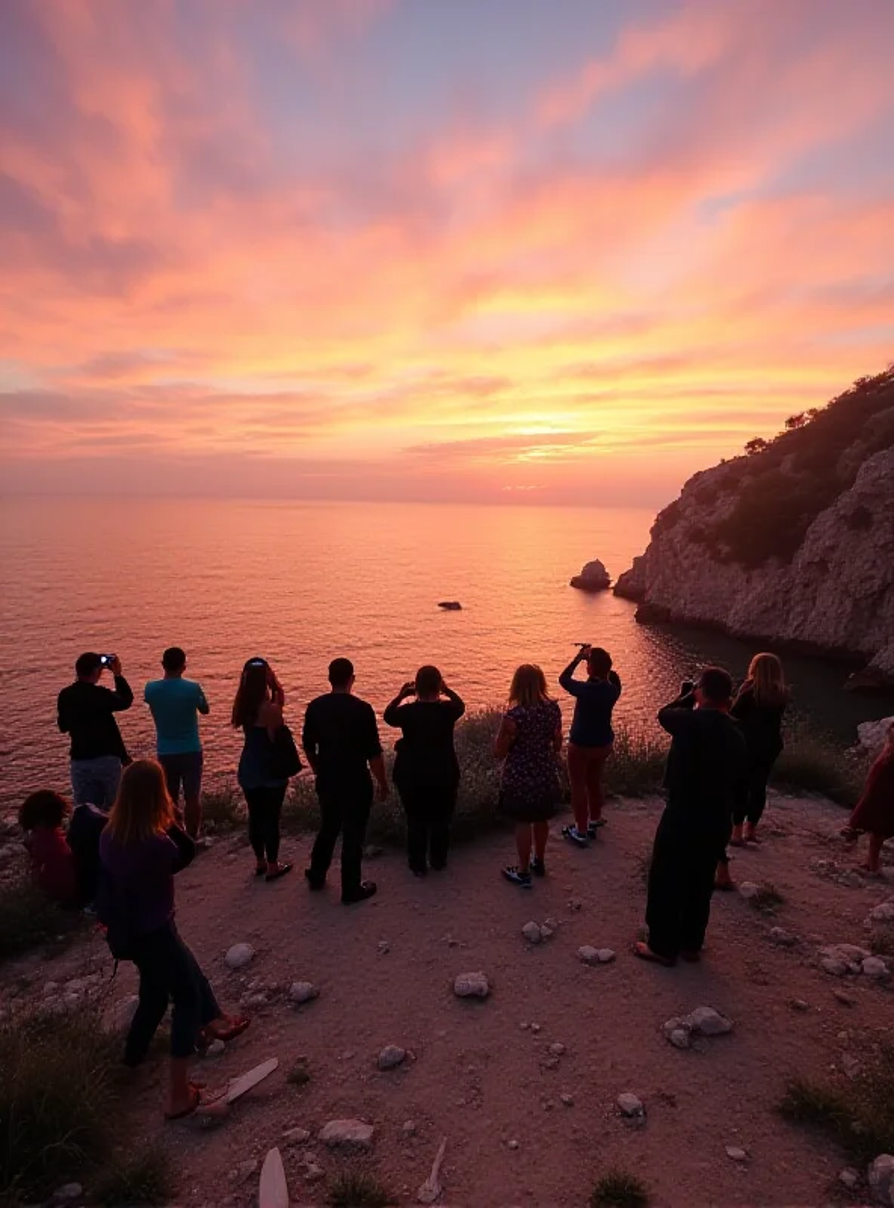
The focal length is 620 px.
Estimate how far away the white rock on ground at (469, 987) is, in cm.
583.2
